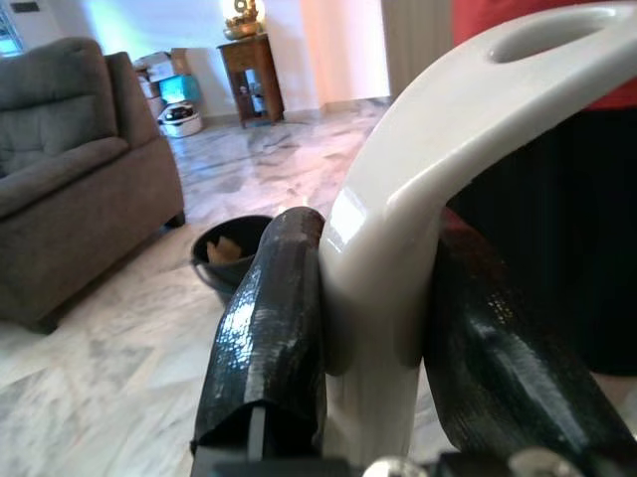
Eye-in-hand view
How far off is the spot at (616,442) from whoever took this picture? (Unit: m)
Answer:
0.070 m
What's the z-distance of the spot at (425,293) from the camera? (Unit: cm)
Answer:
6.6 cm
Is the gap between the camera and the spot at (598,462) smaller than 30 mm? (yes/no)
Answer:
No
